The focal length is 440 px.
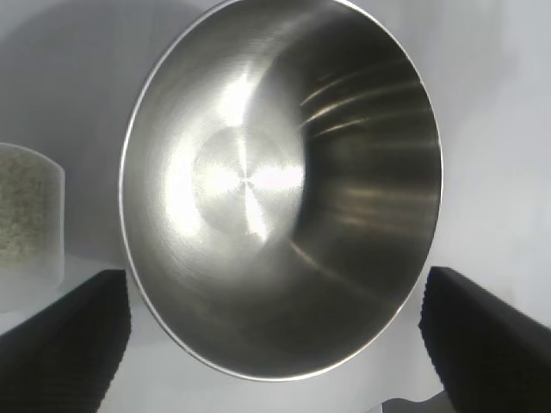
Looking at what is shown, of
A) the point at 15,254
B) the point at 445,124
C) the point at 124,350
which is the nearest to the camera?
the point at 124,350

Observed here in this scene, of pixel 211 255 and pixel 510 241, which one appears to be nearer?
pixel 211 255

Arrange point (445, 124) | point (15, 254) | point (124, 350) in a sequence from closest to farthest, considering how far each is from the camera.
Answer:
point (124, 350), point (15, 254), point (445, 124)

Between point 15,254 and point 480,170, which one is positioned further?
point 480,170

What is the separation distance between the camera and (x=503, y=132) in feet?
1.454

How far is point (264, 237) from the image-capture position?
13.27 inches

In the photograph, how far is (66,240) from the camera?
0.914 ft

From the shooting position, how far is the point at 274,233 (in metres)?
0.340

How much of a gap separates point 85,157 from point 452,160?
31.1 cm

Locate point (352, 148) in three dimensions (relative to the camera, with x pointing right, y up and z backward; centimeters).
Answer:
(5.3, 3.4, -31.4)

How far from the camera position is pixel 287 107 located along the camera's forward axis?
321mm

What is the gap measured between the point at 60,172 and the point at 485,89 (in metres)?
0.370

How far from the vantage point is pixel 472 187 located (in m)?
0.431

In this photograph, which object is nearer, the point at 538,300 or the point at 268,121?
the point at 268,121

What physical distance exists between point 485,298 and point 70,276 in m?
0.253

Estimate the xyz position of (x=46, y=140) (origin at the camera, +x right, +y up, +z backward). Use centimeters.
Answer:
(-13.8, 3.3, -26.8)

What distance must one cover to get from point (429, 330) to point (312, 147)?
0.231 meters

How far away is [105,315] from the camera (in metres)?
0.103

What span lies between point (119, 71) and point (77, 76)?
2.5 centimetres

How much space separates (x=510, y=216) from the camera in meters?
0.468

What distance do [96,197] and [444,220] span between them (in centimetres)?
30.3

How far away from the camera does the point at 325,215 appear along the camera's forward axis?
1.086ft

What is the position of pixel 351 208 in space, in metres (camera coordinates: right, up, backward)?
(0.053, -0.009, -0.320)
